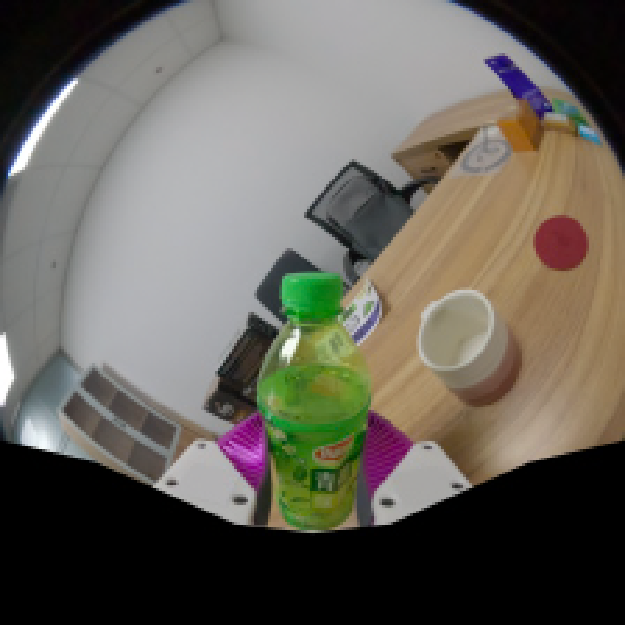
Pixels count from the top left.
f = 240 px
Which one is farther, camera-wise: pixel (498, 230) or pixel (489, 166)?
pixel (489, 166)
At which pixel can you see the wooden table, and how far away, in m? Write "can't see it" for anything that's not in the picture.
(489, 238), 0.273 meters
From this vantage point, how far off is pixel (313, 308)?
Close to 0.094 meters.
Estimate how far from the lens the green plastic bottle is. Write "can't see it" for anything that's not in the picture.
It's about 0.092 meters away.
